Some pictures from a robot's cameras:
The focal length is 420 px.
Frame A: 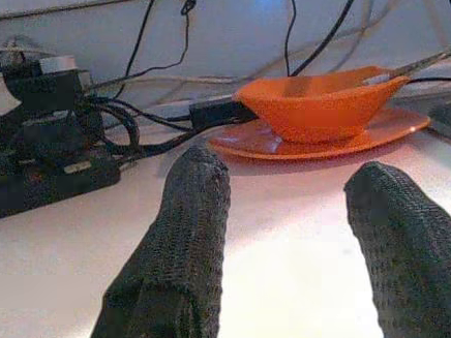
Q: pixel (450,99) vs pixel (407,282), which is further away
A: pixel (450,99)
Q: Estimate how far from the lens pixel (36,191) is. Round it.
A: 16 inches
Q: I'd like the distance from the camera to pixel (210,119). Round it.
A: 24 inches
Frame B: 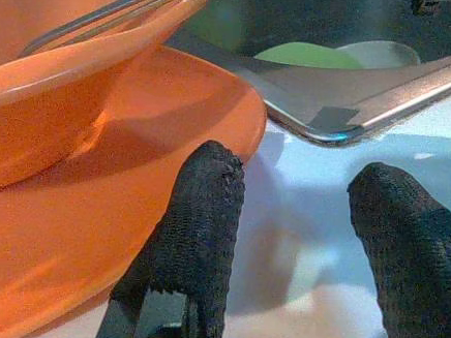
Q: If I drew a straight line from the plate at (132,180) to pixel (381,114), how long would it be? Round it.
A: 5 inches
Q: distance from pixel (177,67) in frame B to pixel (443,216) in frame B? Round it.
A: 7 inches
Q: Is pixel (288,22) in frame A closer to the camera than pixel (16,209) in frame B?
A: no
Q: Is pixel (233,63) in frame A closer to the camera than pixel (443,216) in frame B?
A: no
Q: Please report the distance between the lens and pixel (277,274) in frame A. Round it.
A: 9 inches
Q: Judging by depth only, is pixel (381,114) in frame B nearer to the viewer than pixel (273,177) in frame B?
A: no
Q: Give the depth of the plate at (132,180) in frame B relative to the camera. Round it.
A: 6 inches
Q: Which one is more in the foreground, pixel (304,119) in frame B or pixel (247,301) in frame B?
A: pixel (247,301) in frame B
